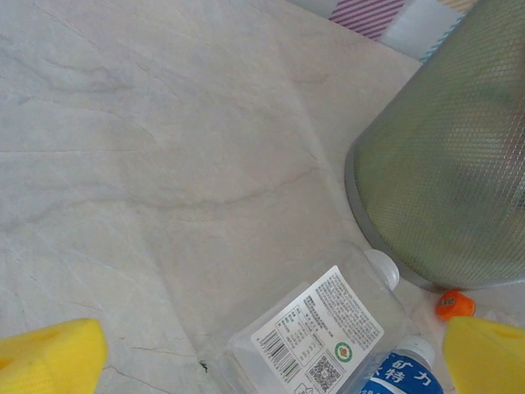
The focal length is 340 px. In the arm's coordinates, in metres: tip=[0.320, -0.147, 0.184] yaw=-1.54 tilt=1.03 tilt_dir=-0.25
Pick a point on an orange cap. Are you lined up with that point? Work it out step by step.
Orange cap: pixel (453, 303)
Where the gripper would land if lowered vertically: (170, 373)
Error right in the image ≈ 0.245 m
Error up in the image ≈ 0.059 m
Image right, in the arm's axes = (cos(yaw), sin(yaw)) = (cos(-1.54), sin(-1.54)) = (0.031, -1.000)
Image up, in the arm's axes = (-sin(yaw), cos(yaw)) = (1.000, 0.031)
Move = error right · image right + error up · image up = 0.245 · (0.031, -1.000) + 0.059 · (1.000, 0.031) = (0.067, -0.243) m
Target = tip + move = (0.320, -0.147) + (0.067, -0.243) = (0.387, -0.390) m
Length of the move = √(0.067² + (-0.243)²) = 0.252 m
Lined up (within 0.02 m)? 0.252 ≥ 0.02, so no
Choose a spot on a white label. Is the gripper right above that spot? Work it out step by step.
White label: pixel (316, 340)
Where the gripper would land if lowered vertically: (170, 373)
Error right in the image ≈ 0.082 m
Error up in the image ≈ 0.017 m
Image right, in the arm's axes = (cos(yaw), sin(yaw)) = (cos(-1.54), sin(-1.54)) = (0.031, -1.000)
Image up, in the arm's axes = (-sin(yaw), cos(yaw)) = (1.000, 0.031)
Move = error right · image right + error up · image up = 0.082 · (0.031, -1.000) + 0.017 · (1.000, 0.031) = (0.020, -0.081) m
Target = tip + move = (0.320, -0.147) + (0.020, -0.081) = (0.340, -0.228) m
Length of the move = √(0.020² + (-0.081)²) = 0.083 m
Lined up (within 0.02 m)? 0.083 ≥ 0.02, so no
